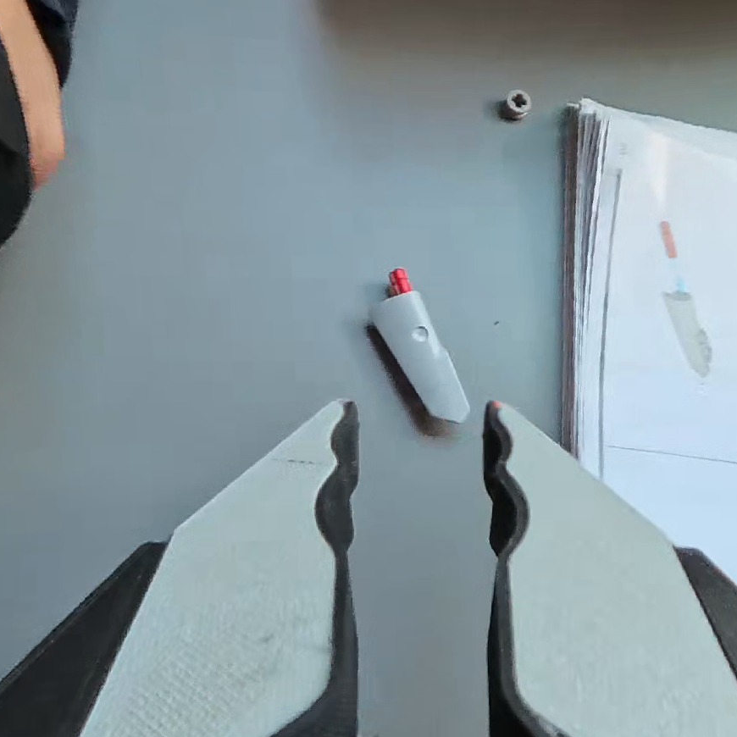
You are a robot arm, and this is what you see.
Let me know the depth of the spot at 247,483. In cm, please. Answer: About 10.7 centimeters.
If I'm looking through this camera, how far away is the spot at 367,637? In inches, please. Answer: About 6.5 inches.
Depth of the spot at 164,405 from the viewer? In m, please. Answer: About 0.180 meters.
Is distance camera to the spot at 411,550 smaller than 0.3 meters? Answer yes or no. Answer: Yes.
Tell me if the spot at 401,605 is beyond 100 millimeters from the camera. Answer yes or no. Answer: Yes.
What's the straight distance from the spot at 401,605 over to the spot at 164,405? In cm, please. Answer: About 7.9 centimeters.
